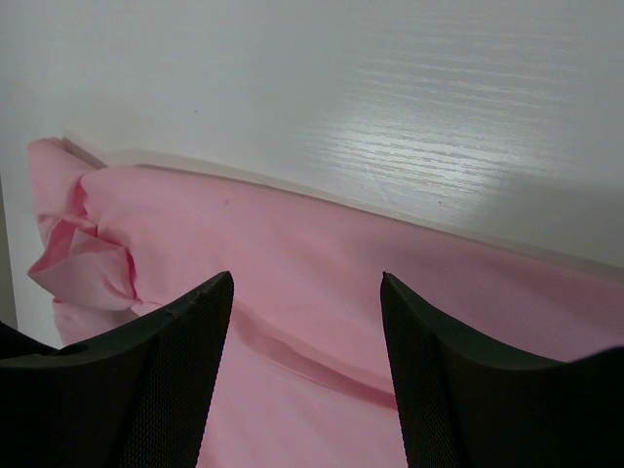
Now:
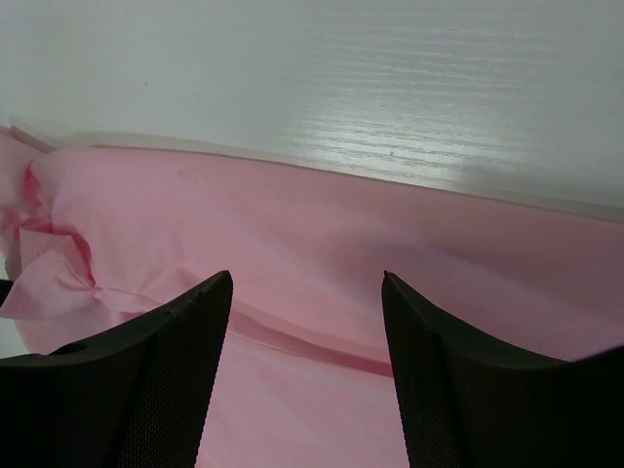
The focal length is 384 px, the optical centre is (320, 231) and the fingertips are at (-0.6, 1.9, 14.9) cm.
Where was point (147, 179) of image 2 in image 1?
[193, 203]
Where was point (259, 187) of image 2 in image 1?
[303, 222]
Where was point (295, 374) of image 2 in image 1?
[327, 404]
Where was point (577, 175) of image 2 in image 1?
out of view
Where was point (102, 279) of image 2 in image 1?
[143, 292]
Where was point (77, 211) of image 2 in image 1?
[123, 227]
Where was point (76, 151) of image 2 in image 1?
[125, 169]
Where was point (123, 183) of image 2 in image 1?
[169, 205]
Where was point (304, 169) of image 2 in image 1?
[348, 208]
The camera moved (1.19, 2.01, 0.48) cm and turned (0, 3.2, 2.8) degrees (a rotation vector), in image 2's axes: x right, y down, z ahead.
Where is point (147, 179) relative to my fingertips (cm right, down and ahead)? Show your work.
Same point in image 1: (193, 203)
Lens distortion: small
Corrected for the turn = (193, 203) rotated by (0, -3.2, -2.8) degrees = (167, 209)
Shift in y = 209 - 179 = 30 px
Pixels from centre = 209 - 231 = -22 px
Depth = (focal length * move down - pixels from centre * move ahead) / shift = (384 * 2.01 - (-22) * 0.48) / 30 = (771.84 - (-10.56)) / 30 = 782.4 / 30 = 26.1 cm
Right of the camera = (x - centre x) * depth / focal length = (147 - 320) * 26.1 / 384 = -11.8 cm
Down from the camera = (y - centre y) * depth / focal length = (179 - 231) * 26.1 / 384 = -3.5 cm
From the fingertips = (right, down, depth) - fingertips = (-11.8, -3.5, 26.1) - (-0.6, 1.9, 14.9) = (-11.2, -5.4, 11.2) cm
Between the fingers? no
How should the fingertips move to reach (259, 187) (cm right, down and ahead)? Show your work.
Same point in image 1: (303, 222)
Lens distortion: small
Corrected for the turn = (303, 222) rotated by (0, -3.2, -2.8) degrees = (281, 223)
Shift in y = 223 - 187 = 36 px
Pixels from centre = 223 - 231 = -8 px
Depth = (focal length * move down - pixels from centre * move ahead) / shift = (384 * 2.01 - (-8) * 0.48) / 36 = (771.84 - (-3.84)) / 36 = 775.68 / 36 = 21.5 cm
Right of the camera = (x - centre x) * depth / focal length = (259 - 320) * 21.5 / 384 = -3.4 cm
Down from the camera = (y - centre y) * depth / focal length = (187 - 231) * 21.5 / 384 = -2.5 cm
From the fingertips = (right, down, depth) - fingertips = (-3.4, -2.5, 21.5) - (-0.6, 1.9, 14.9) = (-2.8, -4.4, 6.6) cm
Between the fingers? no
